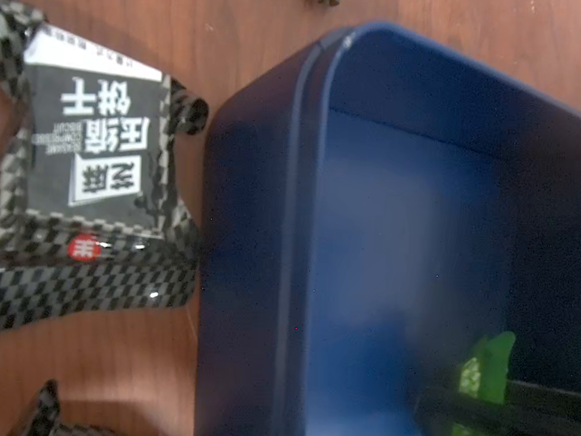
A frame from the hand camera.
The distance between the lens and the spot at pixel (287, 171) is 9.3cm.
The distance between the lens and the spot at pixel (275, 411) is 8.7cm.
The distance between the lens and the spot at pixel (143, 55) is 12.5cm.
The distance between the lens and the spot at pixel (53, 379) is 10.7cm.
